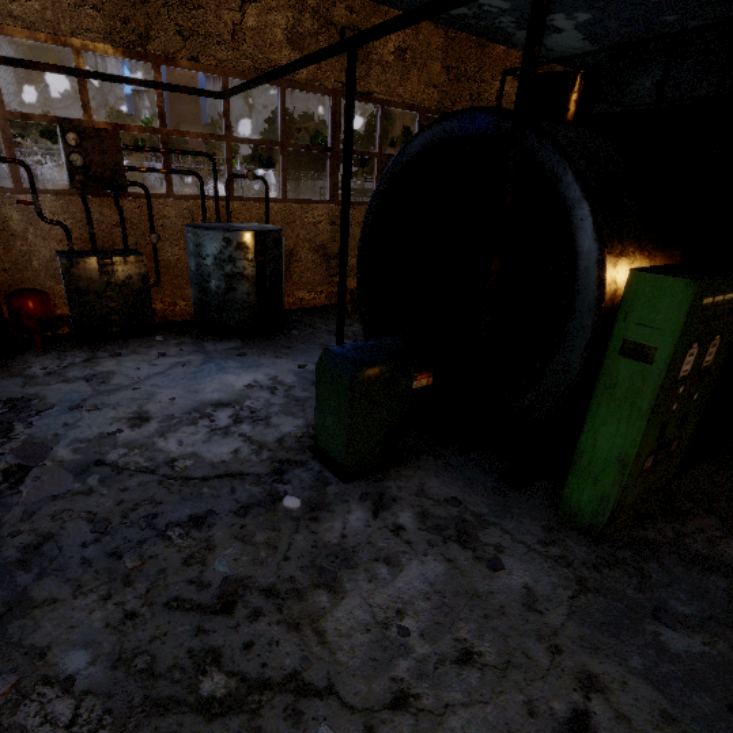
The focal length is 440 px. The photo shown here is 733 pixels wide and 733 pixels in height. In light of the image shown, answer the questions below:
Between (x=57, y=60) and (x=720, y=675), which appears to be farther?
(x=57, y=60)

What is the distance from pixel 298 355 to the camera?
8.31 m

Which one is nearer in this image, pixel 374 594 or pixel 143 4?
pixel 374 594

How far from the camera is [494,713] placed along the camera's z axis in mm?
2641

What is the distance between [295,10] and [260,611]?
1125 centimetres

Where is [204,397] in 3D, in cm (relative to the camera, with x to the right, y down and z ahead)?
(-244, 48, 638)

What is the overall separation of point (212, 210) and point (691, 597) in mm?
10122

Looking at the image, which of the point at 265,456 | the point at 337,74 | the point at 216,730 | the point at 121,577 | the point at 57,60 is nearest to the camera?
the point at 216,730

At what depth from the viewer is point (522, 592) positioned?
139 inches

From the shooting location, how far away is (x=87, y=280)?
25.6 feet

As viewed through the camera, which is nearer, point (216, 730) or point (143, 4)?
point (216, 730)

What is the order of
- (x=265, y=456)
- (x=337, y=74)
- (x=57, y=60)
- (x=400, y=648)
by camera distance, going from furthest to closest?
1. (x=57, y=60)
2. (x=337, y=74)
3. (x=265, y=456)
4. (x=400, y=648)

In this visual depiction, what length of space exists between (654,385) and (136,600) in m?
4.35

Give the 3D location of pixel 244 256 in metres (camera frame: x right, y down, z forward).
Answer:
(-2.41, -2.12, 8.47)

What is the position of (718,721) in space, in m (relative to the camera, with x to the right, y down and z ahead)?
(2.19, 2.22, 2.72)

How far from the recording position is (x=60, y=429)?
5.29m

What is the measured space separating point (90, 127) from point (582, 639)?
394 inches

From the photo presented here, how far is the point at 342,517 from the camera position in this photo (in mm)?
4181

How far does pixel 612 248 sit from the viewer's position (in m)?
3.76

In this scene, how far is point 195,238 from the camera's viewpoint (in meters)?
8.44

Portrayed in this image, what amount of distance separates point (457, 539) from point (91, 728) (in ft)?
9.82

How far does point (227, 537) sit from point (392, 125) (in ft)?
109

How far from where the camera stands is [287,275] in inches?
443
